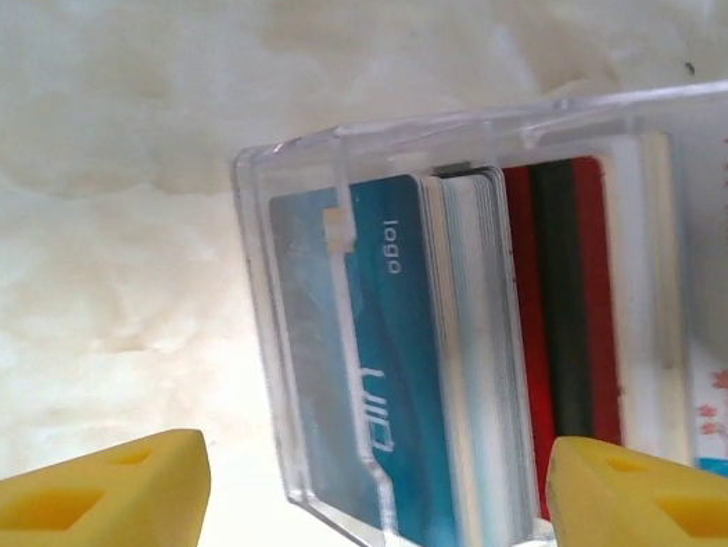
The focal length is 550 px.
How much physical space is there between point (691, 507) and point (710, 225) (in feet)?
0.24

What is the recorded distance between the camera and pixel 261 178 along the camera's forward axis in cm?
15.5

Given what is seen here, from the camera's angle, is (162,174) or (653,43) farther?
(653,43)

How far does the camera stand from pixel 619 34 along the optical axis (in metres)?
0.18

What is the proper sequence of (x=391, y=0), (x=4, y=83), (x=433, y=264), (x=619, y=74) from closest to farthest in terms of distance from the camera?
(x=433, y=264) → (x=4, y=83) → (x=391, y=0) → (x=619, y=74)

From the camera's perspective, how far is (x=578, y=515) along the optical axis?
82 millimetres

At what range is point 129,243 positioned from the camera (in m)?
0.15

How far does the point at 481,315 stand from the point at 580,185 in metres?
0.03

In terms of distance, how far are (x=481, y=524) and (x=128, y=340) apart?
10.2 centimetres

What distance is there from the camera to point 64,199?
141 mm

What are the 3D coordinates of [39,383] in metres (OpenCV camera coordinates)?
(-0.085, 0.029, 0.144)

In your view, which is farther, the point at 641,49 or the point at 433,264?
the point at 641,49

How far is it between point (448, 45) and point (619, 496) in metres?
0.14

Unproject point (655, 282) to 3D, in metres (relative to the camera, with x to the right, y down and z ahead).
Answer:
(0.061, 0.002, 0.113)

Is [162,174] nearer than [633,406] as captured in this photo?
No

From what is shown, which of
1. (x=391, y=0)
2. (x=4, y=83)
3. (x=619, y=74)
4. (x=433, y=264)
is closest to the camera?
(x=433, y=264)

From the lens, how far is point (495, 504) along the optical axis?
0.350 ft

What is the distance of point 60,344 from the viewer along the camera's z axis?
0.14 meters

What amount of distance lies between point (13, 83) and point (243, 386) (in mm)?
99

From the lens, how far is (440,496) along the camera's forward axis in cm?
10.4

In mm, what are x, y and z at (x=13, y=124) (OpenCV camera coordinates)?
(-88, -37, 137)

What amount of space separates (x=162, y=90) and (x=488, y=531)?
132 millimetres

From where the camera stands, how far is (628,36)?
0.610 ft
